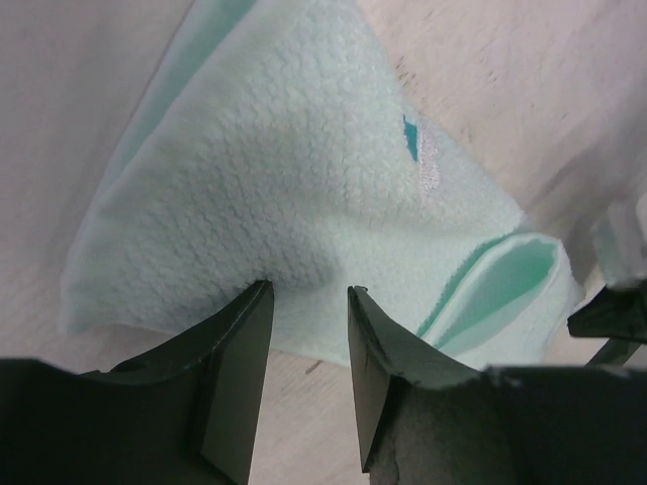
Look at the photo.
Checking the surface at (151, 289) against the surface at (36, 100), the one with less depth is the surface at (36, 100).
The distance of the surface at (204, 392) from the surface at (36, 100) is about 7.8 cm.
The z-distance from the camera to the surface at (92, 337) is 12.4 cm.
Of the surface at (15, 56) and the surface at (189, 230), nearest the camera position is the surface at (15, 56).
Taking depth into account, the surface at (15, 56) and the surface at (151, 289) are 6.7 cm apart.
